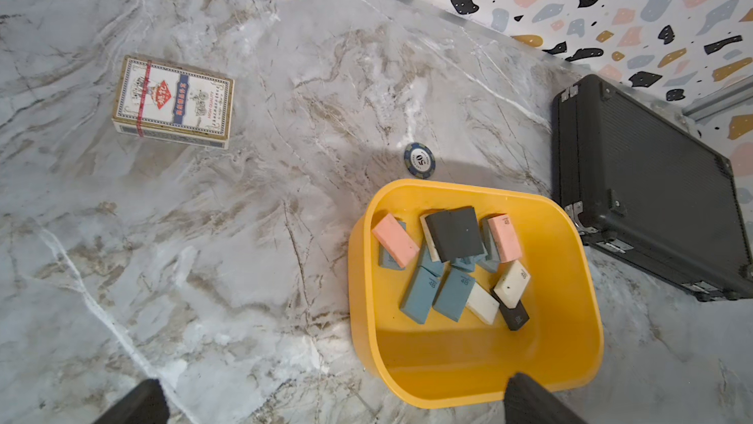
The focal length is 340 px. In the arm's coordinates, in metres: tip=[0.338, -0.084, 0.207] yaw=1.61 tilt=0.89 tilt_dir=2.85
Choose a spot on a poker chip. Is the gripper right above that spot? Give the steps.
Poker chip: at (419, 159)
Going straight down, the gripper lands at: (243, 357)
Gap right in the image ~ 0.173 m
Gap up in the image ~ 0.186 m
Image right, in the arm's axes = (cos(yaw), sin(yaw)) = (cos(1.61), sin(1.61)) = (-0.039, 0.999)
Image up, in the arm's axes = (-sin(yaw), cos(yaw)) = (-0.999, -0.039)
Move = gap right * image right + gap up * image up = 0.173 * (-0.039, 0.999) + 0.186 * (-0.999, -0.039) = (-0.193, 0.166) m
Goal = tip + move = (0.338, -0.084) + (-0.193, 0.166) = (0.145, 0.082) m
Distance to move = sqrt((-0.193)**2 + 0.166**2) = 0.255 m
Lined up (within 0.02 m)? 0.255 >= 0.02, so no
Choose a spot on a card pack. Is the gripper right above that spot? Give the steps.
Card pack: at (173, 102)
Going straight down, the gripper lands at: (243, 357)
Gap right in the image ~ -0.078 m
Gap up in the image ~ 0.185 m
Image right, in the arm's axes = (cos(yaw), sin(yaw)) = (cos(1.61), sin(1.61)) = (-0.039, 0.999)
Image up, in the arm's axes = (-sin(yaw), cos(yaw)) = (-0.999, -0.039)
Move = gap right * image right + gap up * image up = -0.078 * (-0.039, 0.999) + 0.185 * (-0.999, -0.039) = (-0.182, -0.085) m
Goal = tip + move = (0.338, -0.084) + (-0.182, -0.085) = (0.156, -0.169) m
Distance to move = sqrt((-0.182)**2 + (-0.085)**2) = 0.201 m
Lined up (within 0.02 m)? 0.201 >= 0.02, so no
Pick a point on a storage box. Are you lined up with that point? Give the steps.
Storage box: at (461, 358)
Going straight down, the gripper lands at: (243, 357)
Gap right in the image ~ 0.203 m
Gap up in the image ~ -0.006 m
Image right, in the arm's axes = (cos(yaw), sin(yaw)) = (cos(1.61), sin(1.61)) = (-0.039, 0.999)
Image up, in the arm's axes = (-sin(yaw), cos(yaw)) = (-0.999, -0.039)
Move = gap right * image right + gap up * image up = 0.203 * (-0.039, 0.999) + (-0.006) * (-0.999, -0.039) = (-0.002, 0.203) m
Goal = tip + move = (0.338, -0.084) + (-0.002, 0.203) = (0.336, 0.119) m
Distance to move = sqrt((-0.002)**2 + 0.203**2) = 0.203 m
Lined up (within 0.02 m)? 0.203 >= 0.02, so no
